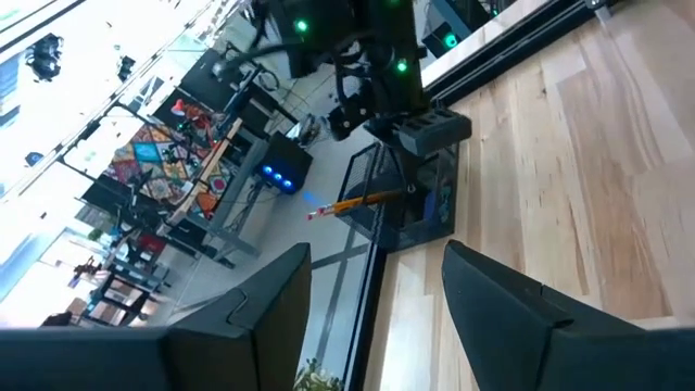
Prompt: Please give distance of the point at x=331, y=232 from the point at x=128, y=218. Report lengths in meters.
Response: 2.095

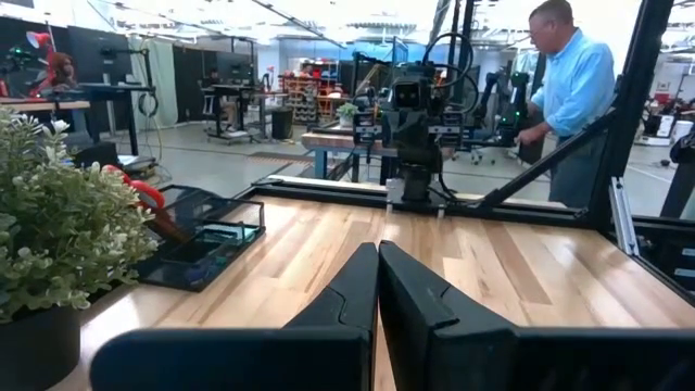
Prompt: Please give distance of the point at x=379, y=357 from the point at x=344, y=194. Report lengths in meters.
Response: 0.477

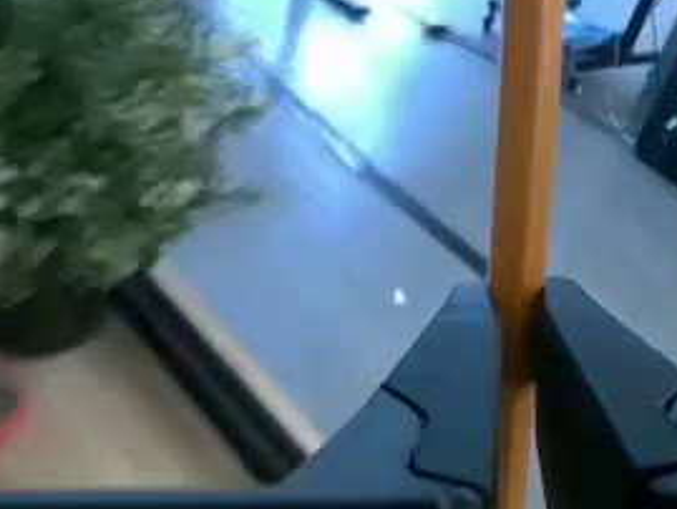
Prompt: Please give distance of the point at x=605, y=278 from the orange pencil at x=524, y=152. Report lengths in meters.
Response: 2.074

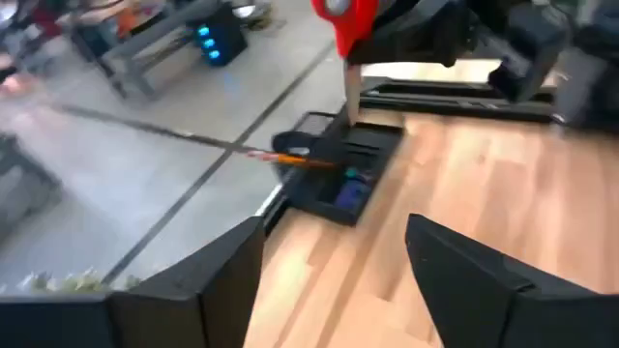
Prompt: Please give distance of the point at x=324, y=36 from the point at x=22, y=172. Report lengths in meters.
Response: 2.716

